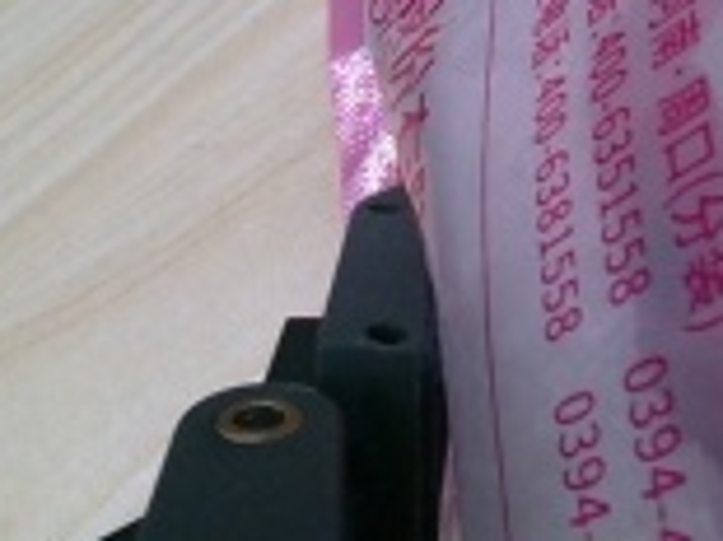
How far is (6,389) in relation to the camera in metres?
0.175

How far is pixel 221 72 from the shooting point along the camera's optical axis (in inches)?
7.16

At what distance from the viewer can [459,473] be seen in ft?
0.291

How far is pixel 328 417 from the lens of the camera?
82 millimetres

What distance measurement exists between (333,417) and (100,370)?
0.306ft

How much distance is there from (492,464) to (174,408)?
3.20 inches

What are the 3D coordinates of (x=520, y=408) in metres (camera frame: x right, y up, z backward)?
(0.013, -0.011, -0.083)

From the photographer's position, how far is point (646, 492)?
0.229 ft

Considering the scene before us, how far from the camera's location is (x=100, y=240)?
0.179 m

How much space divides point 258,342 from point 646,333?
0.289 feet

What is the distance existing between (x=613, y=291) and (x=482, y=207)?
0.064 ft

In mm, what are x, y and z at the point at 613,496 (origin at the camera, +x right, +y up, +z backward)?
(18, -16, -72)

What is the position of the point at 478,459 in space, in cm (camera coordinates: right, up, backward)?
(1.0, -1.6, -8.6)

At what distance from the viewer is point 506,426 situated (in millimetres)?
84

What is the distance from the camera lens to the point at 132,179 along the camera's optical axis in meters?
0.181

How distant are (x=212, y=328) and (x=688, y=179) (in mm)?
99

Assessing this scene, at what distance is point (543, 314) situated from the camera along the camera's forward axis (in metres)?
0.083
